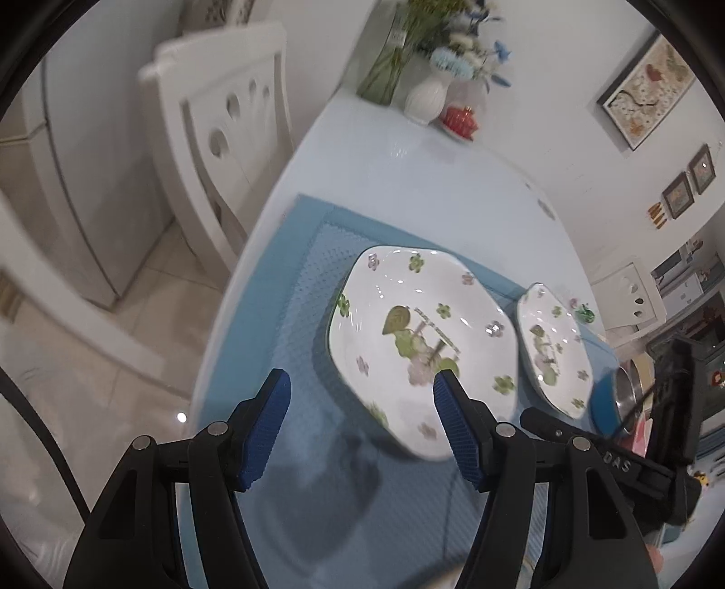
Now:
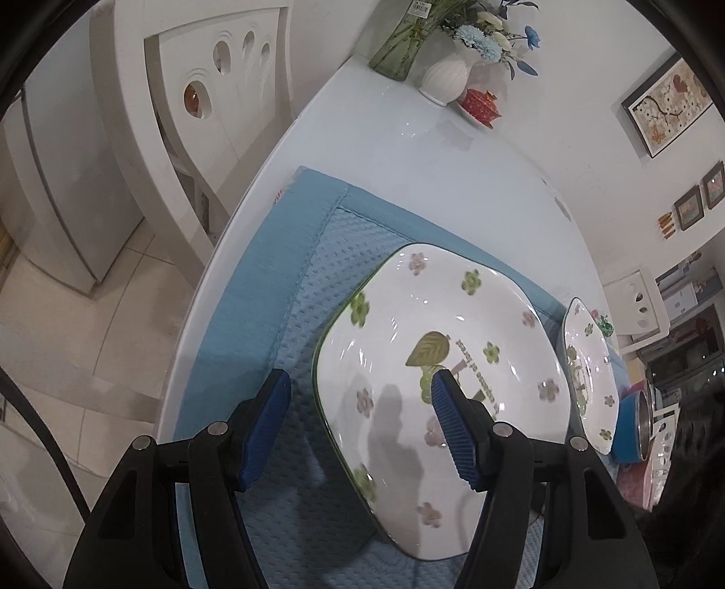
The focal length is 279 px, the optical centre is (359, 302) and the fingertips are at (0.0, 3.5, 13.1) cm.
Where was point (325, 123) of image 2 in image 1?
[318, 156]
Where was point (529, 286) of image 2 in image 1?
[489, 274]
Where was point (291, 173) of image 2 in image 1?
[292, 199]
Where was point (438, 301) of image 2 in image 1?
[396, 283]
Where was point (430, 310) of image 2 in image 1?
[392, 291]
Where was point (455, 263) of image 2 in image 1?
[406, 252]
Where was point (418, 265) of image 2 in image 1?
[374, 263]
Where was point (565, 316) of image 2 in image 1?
[524, 296]
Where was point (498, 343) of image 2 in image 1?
[447, 303]
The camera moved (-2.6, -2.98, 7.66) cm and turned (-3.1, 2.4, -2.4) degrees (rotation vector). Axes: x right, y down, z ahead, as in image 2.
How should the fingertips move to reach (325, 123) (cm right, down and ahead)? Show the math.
In image 1: (318, 156)
Lens distortion: too large to triangulate
Estimated depth ≈ 26.0 cm
Right of the camera ≈ -3.7 cm
Down from the camera ≈ -19.6 cm
From the fingertips = (right, down, depth) - fingertips = (-3.7, -19.6, 26.0) - (0.0, 3.5, 13.1) = (-3.7, -23.1, 12.9) cm
Between the fingers? no
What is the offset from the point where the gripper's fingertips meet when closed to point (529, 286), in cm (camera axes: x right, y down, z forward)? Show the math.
In image 1: (489, 274)
Lens distortion: too large to triangulate
Estimated depth ≈ 26.6 cm
Right of the camera ≈ 18.8 cm
Down from the camera ≈ -1.8 cm
From the fingertips = (right, down, depth) - fingertips = (18.8, -1.8, 26.6) - (0.0, 3.5, 13.1) = (18.8, -5.3, 13.5) cm
Between the fingers? no
